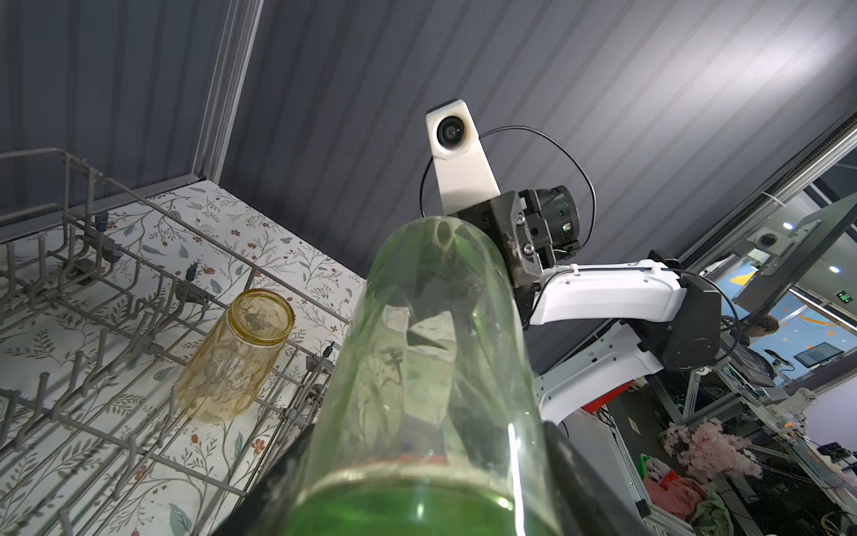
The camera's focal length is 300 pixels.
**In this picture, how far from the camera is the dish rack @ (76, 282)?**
0.340m.

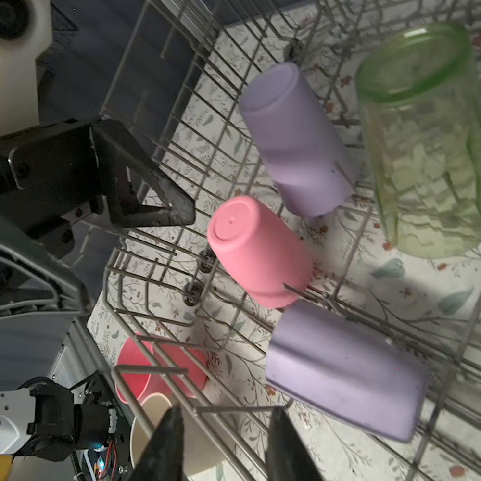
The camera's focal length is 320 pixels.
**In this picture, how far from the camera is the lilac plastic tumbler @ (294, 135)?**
0.279m.

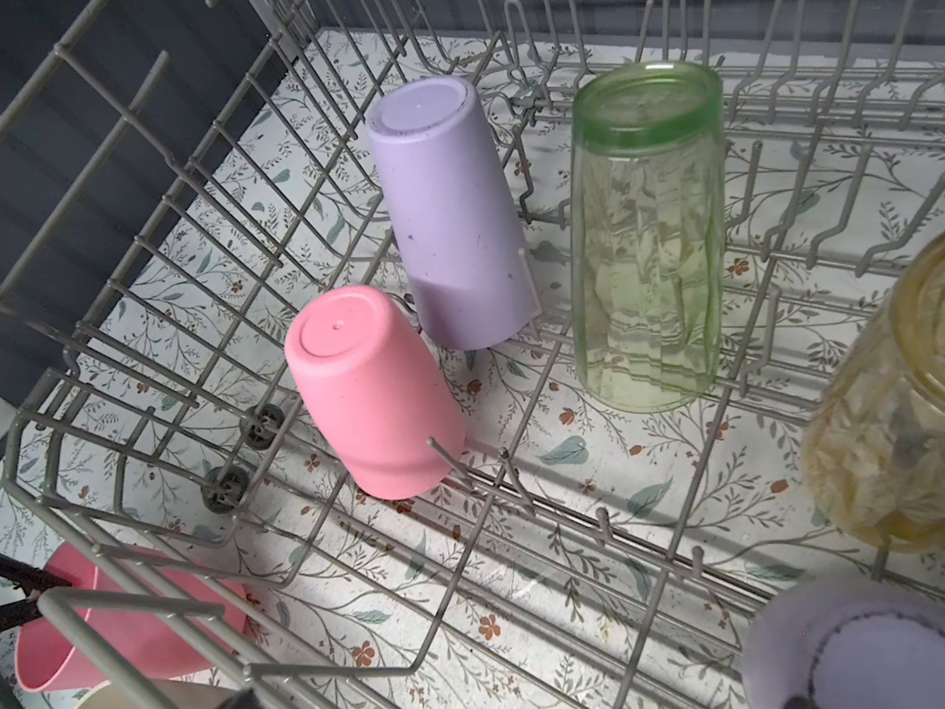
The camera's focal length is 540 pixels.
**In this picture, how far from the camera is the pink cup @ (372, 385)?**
0.261m.

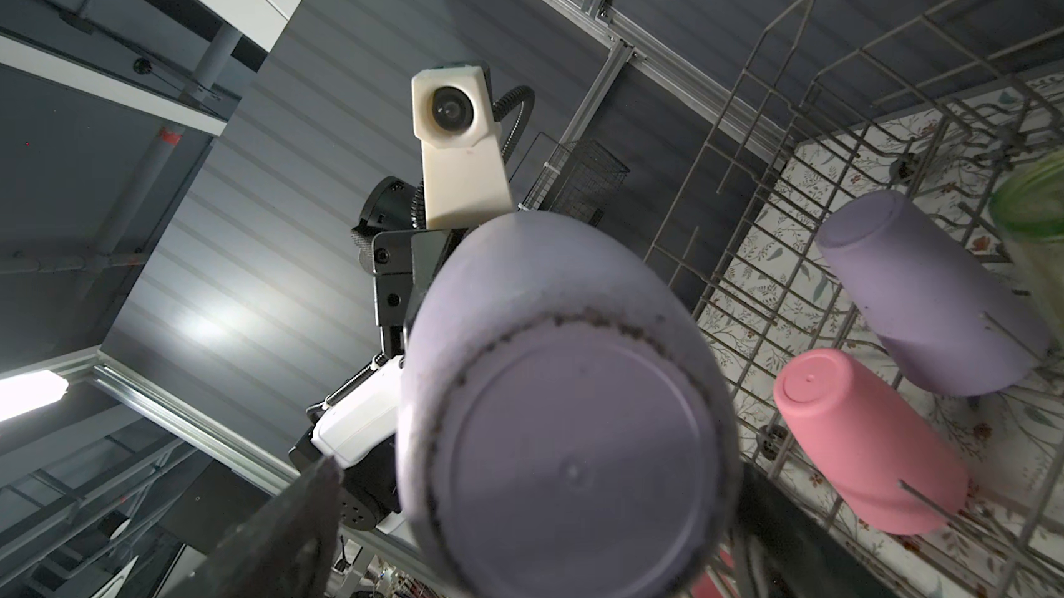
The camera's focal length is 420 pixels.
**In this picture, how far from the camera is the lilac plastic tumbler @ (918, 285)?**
0.274m.

